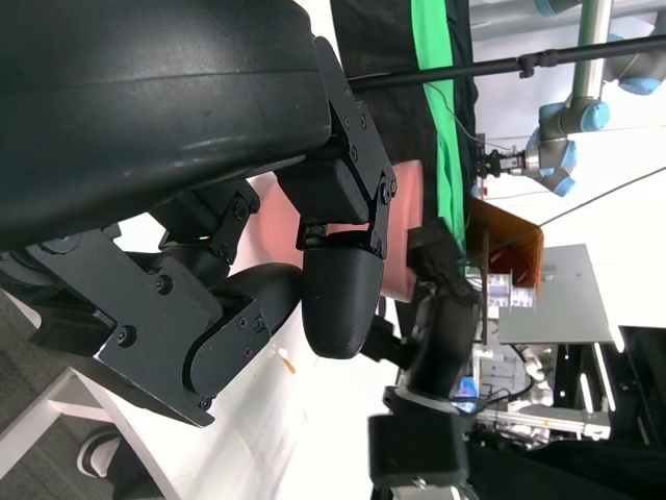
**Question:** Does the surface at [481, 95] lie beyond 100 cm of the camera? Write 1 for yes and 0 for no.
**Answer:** 1

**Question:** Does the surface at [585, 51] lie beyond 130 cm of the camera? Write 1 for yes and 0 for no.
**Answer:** 0

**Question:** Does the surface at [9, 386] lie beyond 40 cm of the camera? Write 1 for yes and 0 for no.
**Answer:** 1

